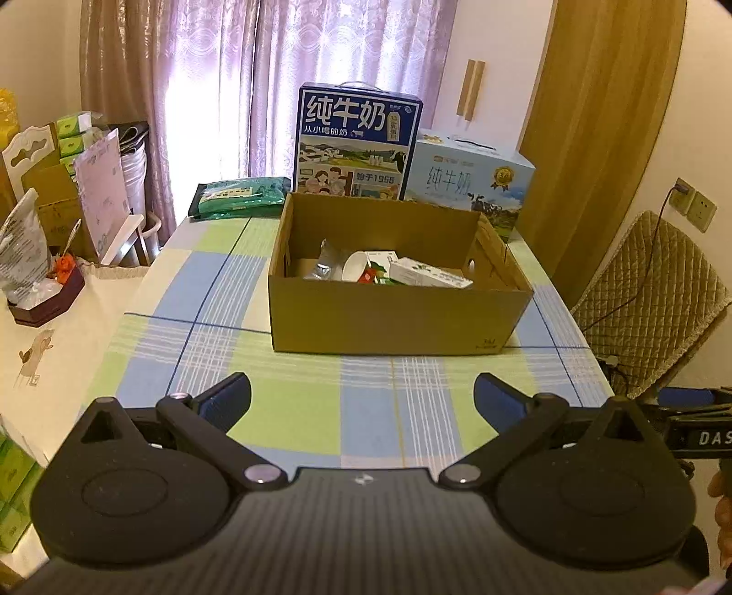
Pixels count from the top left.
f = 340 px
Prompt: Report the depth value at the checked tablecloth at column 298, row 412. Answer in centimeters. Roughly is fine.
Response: About 38cm.

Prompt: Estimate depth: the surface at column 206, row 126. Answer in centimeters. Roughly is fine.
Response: It's about 133cm away.

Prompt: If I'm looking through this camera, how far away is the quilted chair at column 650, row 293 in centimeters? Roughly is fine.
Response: About 71cm.

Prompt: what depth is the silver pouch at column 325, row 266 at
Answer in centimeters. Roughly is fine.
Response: Somewhere near 50cm.

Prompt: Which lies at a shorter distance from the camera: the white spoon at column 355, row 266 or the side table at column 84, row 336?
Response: The white spoon sits closer.

